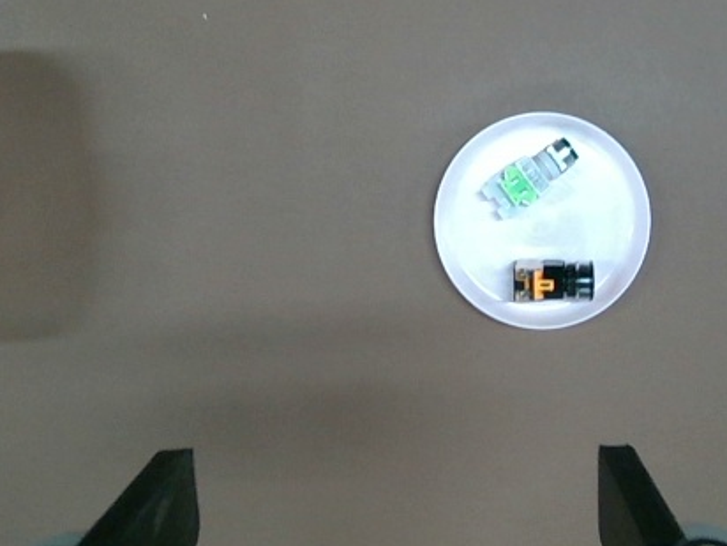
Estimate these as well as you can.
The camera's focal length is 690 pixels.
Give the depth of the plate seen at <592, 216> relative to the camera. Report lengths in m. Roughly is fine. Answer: 0.60 m.
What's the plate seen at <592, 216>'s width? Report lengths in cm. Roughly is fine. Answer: 18 cm.
